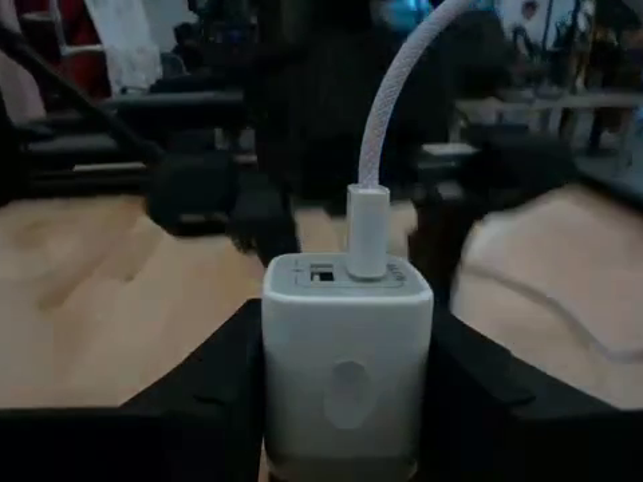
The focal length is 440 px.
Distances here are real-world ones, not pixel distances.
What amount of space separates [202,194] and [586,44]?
404.9 cm

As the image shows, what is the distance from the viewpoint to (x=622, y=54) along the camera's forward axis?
11.015 ft

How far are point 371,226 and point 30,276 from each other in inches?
14.74

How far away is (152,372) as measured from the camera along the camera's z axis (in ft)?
0.802

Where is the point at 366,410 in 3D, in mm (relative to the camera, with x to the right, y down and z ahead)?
(8, 31, 79)

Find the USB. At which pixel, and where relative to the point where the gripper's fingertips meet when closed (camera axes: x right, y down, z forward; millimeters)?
[369,234], offset (6, -20, -25)

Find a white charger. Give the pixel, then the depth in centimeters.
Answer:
(348, 351), 7.8 centimeters

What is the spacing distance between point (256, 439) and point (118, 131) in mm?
550

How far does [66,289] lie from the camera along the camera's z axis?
0.333 meters

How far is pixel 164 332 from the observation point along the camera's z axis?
11.00 inches

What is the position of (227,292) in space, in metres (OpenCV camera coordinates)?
(-0.072, 0.039, 0.324)

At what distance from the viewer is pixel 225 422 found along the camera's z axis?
0.177 ft

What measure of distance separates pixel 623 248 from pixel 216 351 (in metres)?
0.411

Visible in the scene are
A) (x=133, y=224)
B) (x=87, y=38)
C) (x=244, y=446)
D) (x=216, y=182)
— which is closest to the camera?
(x=244, y=446)

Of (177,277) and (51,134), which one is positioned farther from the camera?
(51,134)

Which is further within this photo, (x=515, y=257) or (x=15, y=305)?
(x=515, y=257)

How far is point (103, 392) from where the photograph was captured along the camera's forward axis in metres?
0.229

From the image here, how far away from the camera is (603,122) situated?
3.460 metres

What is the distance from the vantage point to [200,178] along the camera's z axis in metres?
0.168
